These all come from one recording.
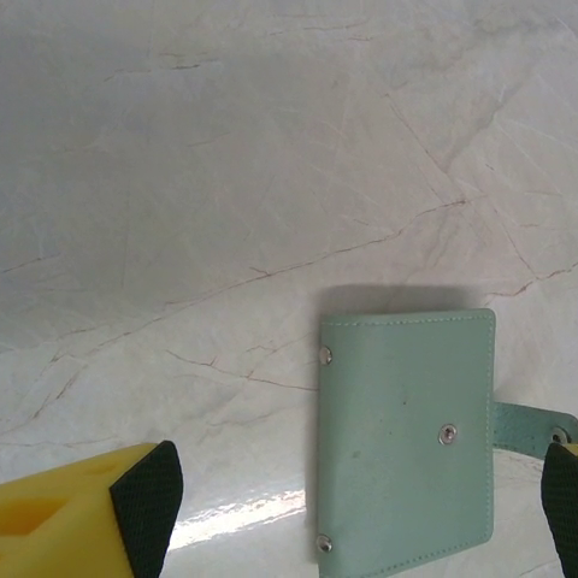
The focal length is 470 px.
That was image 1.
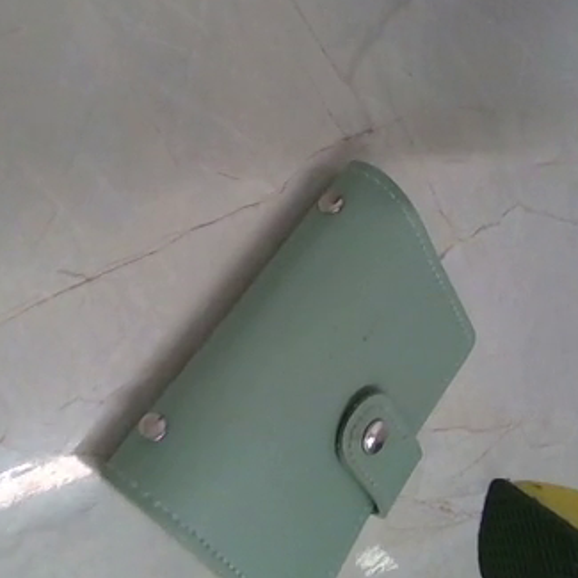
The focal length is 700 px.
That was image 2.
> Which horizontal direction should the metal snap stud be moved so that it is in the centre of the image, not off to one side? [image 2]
Right
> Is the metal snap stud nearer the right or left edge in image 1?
Right
